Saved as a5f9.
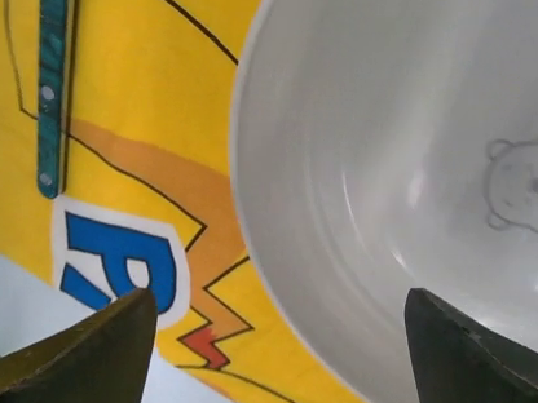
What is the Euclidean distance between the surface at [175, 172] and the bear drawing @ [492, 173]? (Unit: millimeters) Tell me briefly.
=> Roughly 123 millimetres.
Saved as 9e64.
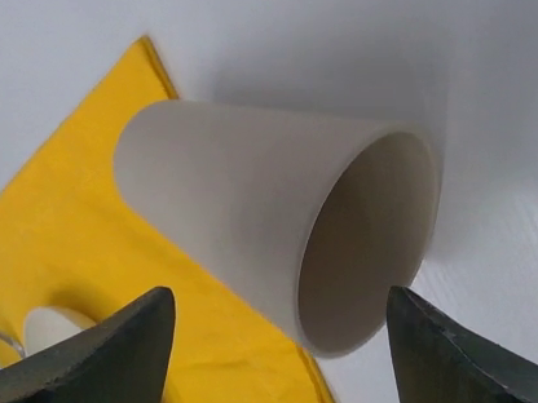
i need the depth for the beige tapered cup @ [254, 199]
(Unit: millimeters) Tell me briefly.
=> Around 149 millimetres.
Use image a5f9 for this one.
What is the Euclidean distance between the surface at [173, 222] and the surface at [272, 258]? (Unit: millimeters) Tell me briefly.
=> Straight line: 63 millimetres.
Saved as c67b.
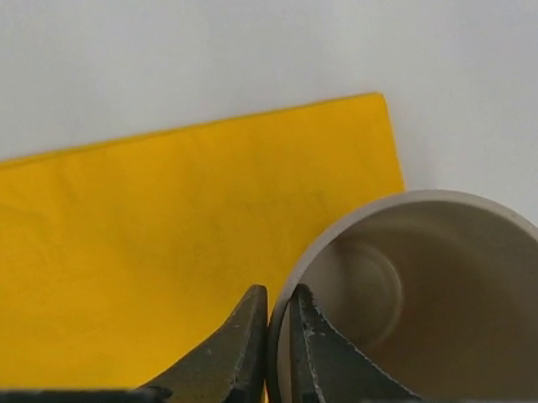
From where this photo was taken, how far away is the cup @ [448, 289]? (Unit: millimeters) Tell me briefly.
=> Maybe 177 millimetres.
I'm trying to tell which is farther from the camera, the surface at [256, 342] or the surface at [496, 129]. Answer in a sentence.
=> The surface at [496, 129] is deeper.
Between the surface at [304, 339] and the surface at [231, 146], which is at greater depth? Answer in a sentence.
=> The surface at [231, 146] sits farther back.
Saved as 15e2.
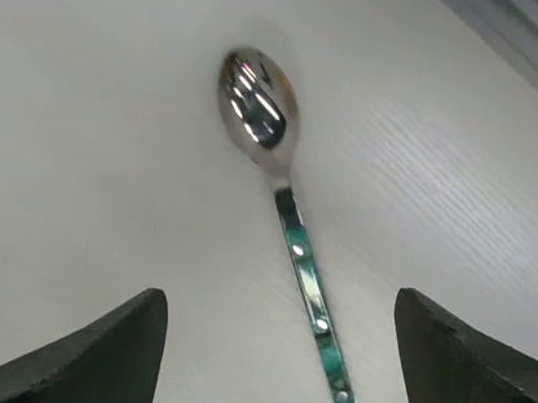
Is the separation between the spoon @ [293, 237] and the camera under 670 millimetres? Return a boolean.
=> true
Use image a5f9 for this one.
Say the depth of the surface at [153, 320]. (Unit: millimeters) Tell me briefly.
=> 144 millimetres or so.
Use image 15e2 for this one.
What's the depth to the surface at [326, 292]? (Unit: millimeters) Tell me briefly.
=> Looks like 288 millimetres.
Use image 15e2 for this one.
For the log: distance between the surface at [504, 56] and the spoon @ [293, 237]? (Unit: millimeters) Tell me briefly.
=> Somewhere around 151 millimetres.
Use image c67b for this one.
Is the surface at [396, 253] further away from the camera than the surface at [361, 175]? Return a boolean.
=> false
